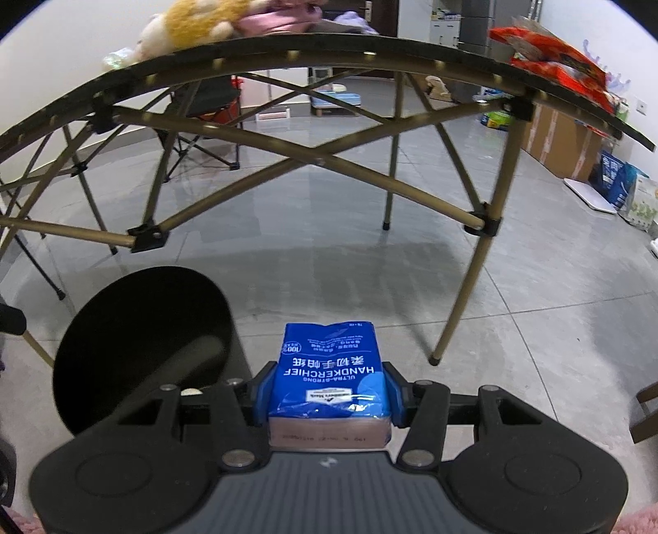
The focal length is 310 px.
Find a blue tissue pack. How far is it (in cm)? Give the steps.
Location: (330, 373)
Endpoints: (275, 371), (382, 369)
Span in pixels = sqrt((382 - 275)^2 + (371 - 369)^2) = 107 px
Physical span: about 4.5 cm
Distance from the camera = focal length * physical span / span in pixels = 310 * 4.5 / 107 = 13.0 cm
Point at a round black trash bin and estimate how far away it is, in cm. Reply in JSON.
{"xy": [161, 325], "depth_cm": 36.4}
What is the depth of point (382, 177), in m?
0.27
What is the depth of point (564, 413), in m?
0.46
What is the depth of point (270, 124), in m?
1.54
